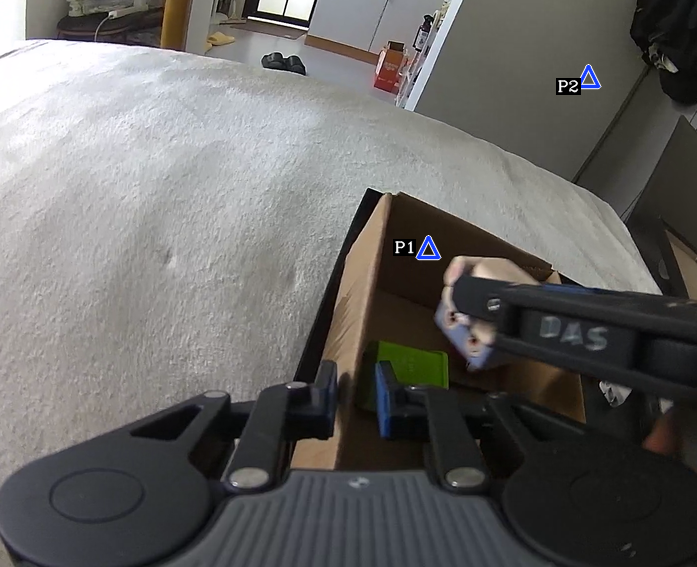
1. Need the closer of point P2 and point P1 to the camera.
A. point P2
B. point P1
B.
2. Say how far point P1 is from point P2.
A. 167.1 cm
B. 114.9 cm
A.
